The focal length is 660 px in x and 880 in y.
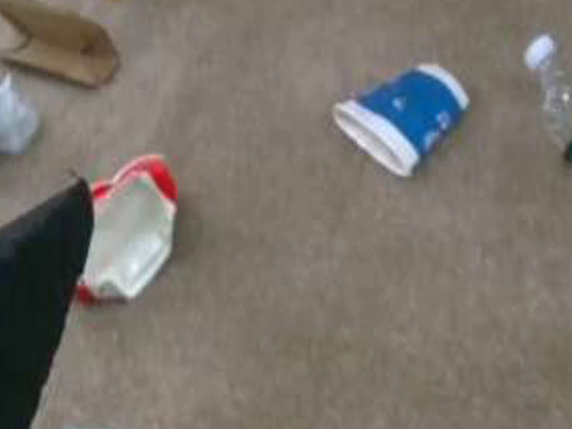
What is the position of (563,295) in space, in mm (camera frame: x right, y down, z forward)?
(230, 50, 532)

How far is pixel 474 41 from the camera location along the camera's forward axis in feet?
2.53

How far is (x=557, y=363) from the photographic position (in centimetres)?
49.6

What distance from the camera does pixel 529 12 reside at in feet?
2.58

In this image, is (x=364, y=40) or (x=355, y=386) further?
(x=364, y=40)

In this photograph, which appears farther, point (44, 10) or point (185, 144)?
point (44, 10)

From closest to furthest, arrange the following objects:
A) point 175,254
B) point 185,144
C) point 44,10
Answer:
point 175,254
point 185,144
point 44,10

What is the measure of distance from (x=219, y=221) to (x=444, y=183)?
0.742 ft

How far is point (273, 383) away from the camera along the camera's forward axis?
21.03 inches

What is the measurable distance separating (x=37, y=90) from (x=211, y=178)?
31.8 centimetres

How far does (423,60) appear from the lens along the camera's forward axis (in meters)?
0.77

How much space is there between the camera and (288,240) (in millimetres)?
629

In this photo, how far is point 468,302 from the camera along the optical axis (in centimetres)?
54.7

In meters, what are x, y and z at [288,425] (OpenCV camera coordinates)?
(0.002, 0.123, 0.508)

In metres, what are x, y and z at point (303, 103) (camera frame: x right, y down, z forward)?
(0.020, -0.097, 0.756)

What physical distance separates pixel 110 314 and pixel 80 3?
1.739 ft

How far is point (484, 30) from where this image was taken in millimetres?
783

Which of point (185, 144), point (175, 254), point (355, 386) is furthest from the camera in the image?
point (185, 144)

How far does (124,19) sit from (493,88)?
0.54m

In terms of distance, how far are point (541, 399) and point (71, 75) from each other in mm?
650

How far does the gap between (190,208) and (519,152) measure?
33.7 centimetres

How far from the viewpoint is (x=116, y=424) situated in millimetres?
537

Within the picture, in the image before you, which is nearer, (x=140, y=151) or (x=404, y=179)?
(x=404, y=179)
